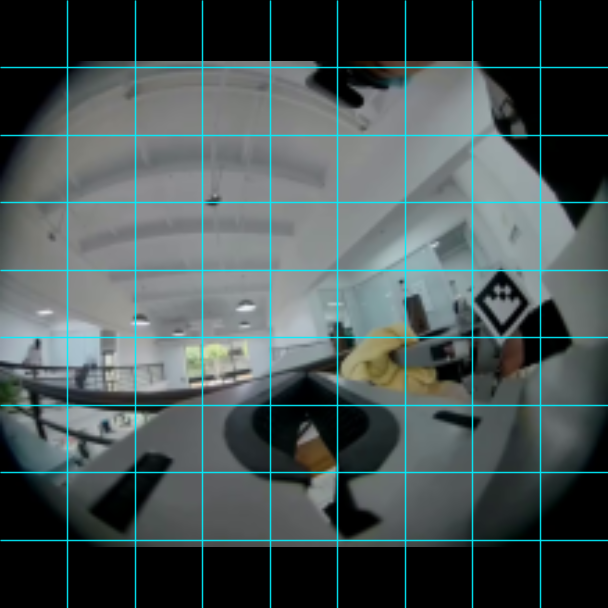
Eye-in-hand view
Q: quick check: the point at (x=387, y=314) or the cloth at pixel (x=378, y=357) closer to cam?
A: The cloth at pixel (x=378, y=357)
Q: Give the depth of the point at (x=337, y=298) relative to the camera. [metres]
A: Roughly 4.21 m
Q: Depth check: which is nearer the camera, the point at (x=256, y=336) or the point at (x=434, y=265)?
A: The point at (x=434, y=265)
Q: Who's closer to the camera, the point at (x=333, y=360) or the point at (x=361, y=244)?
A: The point at (x=333, y=360)
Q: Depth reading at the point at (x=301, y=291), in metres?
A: Roughly 3.34 m
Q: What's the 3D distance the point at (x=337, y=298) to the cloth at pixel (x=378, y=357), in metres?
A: Roughly 4.12 m
